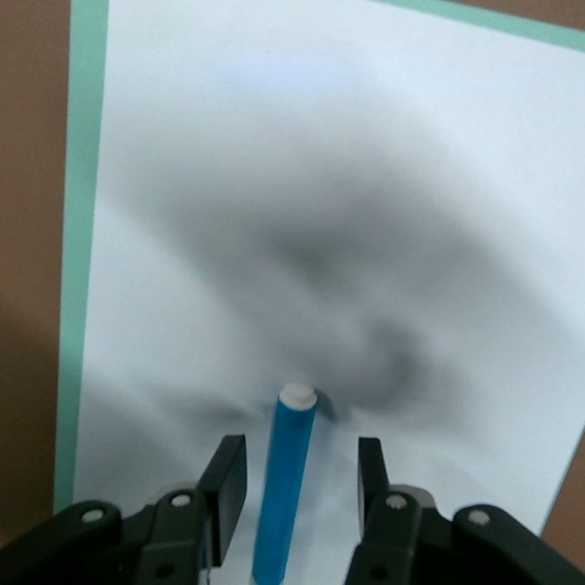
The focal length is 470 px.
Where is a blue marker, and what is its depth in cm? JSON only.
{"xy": [296, 407], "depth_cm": 18.5}
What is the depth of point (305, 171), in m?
0.172
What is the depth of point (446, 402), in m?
0.195
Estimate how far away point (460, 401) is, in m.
0.194
